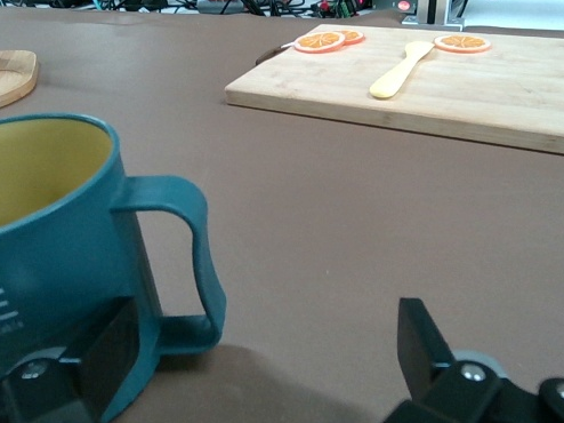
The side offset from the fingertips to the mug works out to 5.6 centimeters to the left.
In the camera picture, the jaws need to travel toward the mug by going up.
